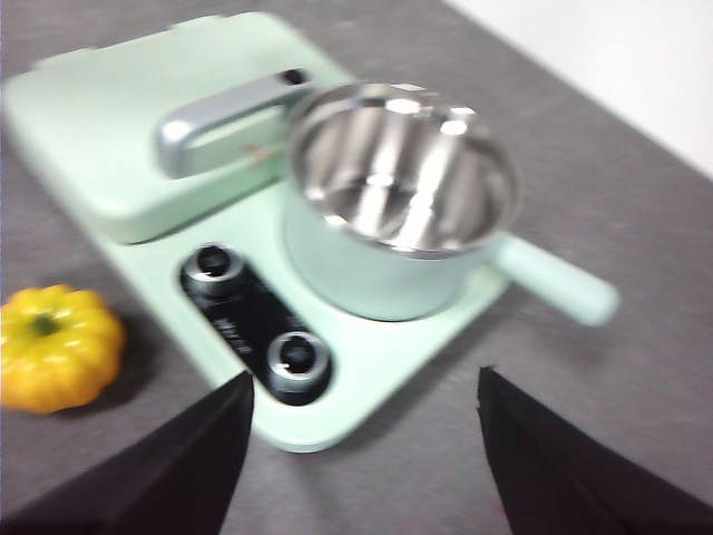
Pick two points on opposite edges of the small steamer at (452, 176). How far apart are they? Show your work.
Actual size ≈ 14.3 cm
Opposite edges: (449, 304), (454, 105)
Apparent size = sqrt((454 - 449)^2 + (304 - 105)^2) = 199 px
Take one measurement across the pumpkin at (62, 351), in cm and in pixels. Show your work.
Actual size ≈ 7.9 cm
Opposite edges: (62, 284), (62, 409)
Apparent size = 409 - 284 = 125 px
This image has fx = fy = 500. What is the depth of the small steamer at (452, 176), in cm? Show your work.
Distance from the camera = focal length * actual size / apparent size = 500 * 14.3 / 199 = 35.9 cm
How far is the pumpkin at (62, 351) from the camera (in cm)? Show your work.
Distance from the camera = focal length * actual size / apparent size = 500 * 7.9 / 125 = 31.6 cm
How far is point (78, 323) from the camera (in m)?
0.31
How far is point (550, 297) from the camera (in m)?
0.33
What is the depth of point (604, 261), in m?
0.51
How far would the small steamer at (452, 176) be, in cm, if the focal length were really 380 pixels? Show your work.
Distance from the camera = focal length * actual size / apparent size = 380 * 14.3 / 199 = 27.3 cm
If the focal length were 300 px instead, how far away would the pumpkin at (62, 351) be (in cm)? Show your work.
Distance from the camera = focal length * actual size / apparent size = 300 * 7.9 / 125 = 19.0 cm
